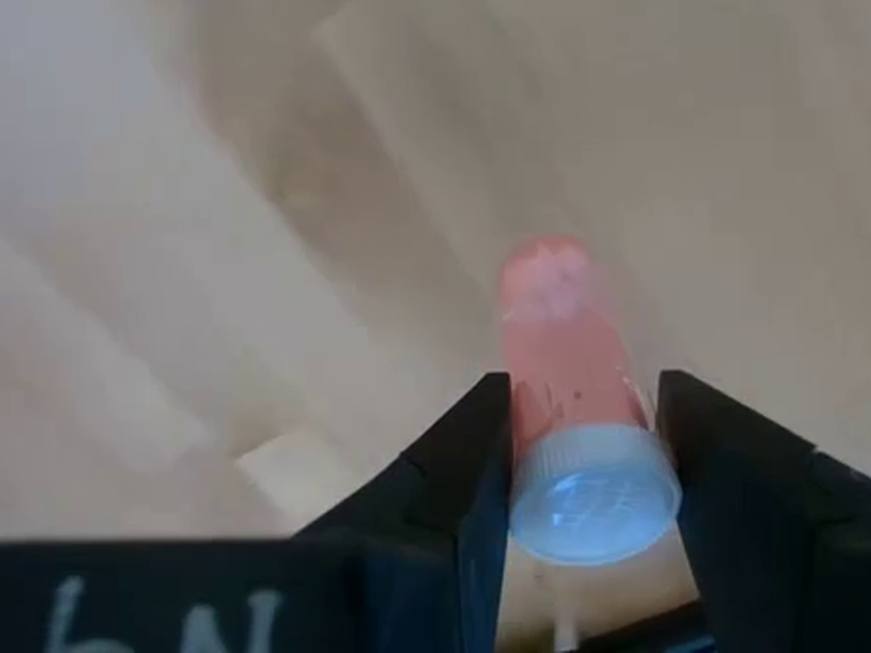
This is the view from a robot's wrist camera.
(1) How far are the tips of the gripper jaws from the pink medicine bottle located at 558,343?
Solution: Approximately 12 millimeters
